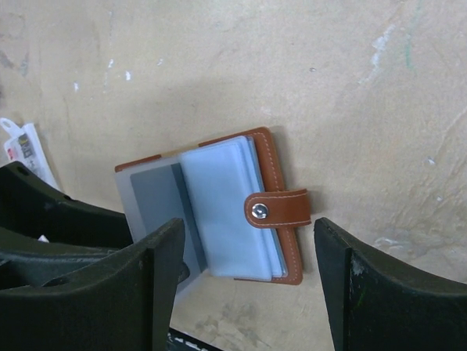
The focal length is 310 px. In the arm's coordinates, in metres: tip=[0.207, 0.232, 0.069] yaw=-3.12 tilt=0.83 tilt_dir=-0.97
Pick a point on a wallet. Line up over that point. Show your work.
Wallet: pixel (223, 184)
Spot straight below the gripper: (282, 207)
Offset right in the picture ≈ -0.047 m
Offset up in the picture ≈ 0.007 m
Picture right, in the arm's axes = (cos(yaw), sin(yaw)) = (cos(-3.12), sin(-3.12)) = (-1.000, -0.022)
Picture up, in the arm's axes = (-sin(yaw), cos(yaw)) = (0.022, -1.000)
Move = offset right × picture right + offset up × picture up = -0.047 × (-1.000, -0.022) + 0.007 × (0.022, -1.000) = (0.047, -0.006) m
Goal = tip + move = (0.207, 0.232) + (0.047, -0.006) = (0.254, 0.226) m
Distance to move = √(0.047² + (-0.006)²) = 0.047 m
Lined up already (within 0.02 m)? 0.047 ≥ 0.02, so no
